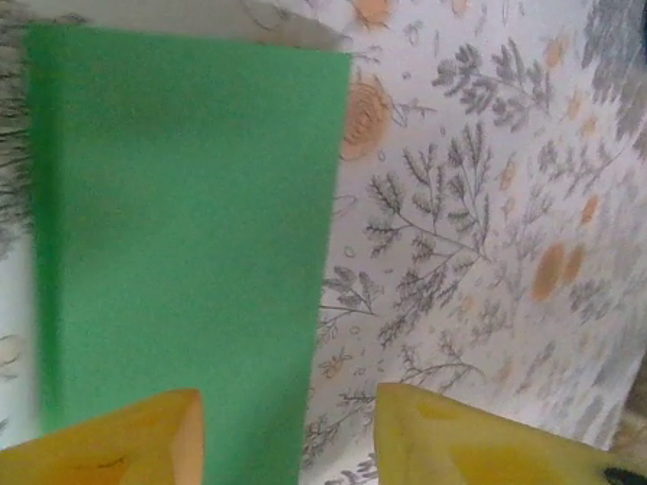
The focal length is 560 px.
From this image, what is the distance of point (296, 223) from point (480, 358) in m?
0.200

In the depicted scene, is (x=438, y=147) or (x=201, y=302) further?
(x=438, y=147)

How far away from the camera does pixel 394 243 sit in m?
0.230

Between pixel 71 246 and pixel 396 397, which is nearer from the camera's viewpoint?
pixel 396 397

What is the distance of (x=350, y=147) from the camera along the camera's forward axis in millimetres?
191

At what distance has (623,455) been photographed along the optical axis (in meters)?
0.701

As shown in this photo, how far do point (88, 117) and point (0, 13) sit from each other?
0.026 metres

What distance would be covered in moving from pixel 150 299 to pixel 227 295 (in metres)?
0.025

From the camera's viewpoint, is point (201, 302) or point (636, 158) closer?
point (201, 302)

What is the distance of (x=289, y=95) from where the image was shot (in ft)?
0.491

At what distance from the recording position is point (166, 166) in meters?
0.129

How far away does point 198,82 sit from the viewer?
128 millimetres

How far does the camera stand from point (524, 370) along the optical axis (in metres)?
0.388

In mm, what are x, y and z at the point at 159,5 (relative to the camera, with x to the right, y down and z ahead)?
(-39, -56, 127)

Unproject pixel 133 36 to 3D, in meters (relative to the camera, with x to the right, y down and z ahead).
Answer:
(-0.040, -0.043, 0.113)

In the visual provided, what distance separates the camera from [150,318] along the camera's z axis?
0.457 ft

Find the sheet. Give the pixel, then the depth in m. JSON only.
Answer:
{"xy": [181, 266], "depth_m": 0.141}

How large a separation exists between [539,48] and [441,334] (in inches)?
5.65
